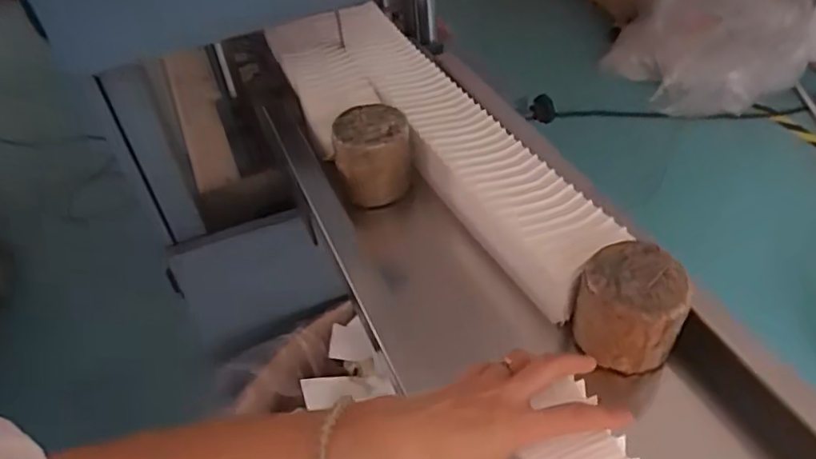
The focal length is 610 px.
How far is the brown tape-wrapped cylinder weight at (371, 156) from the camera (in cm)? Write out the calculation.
Opposite edges: (372, 103), (372, 208)
Actual span ≈ 13.1 cm
Span in the image = 208 - 103 = 105 px
Depth = focal length × actual span / span in the image = 610 × 13.1 / 105 = 76.1 cm
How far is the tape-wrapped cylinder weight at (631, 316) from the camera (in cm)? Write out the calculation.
Opposite edges: (633, 240), (632, 375)
Actual span ≈ 12.6 cm
Span in the image = √((633 - 632)² + (375 - 240)²) = 135 px
Depth = focal length × actual span / span in the image = 610 × 12.6 / 135 = 56.9 cm
